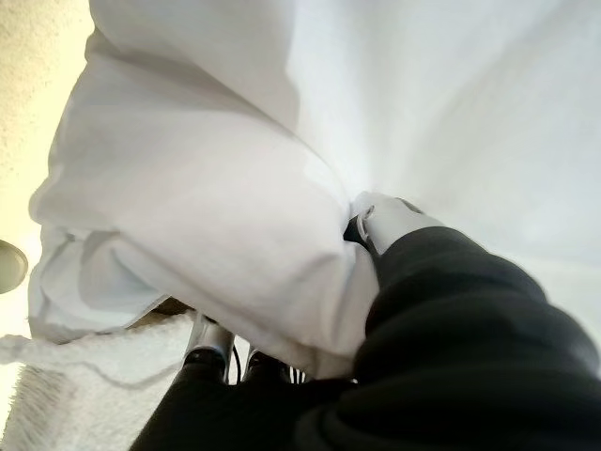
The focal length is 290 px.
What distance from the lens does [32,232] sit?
0.34 meters

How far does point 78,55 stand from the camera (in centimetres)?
34.5

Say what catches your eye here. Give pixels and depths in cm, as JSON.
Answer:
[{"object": "duvet", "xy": [208, 216], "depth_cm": 8.6}]
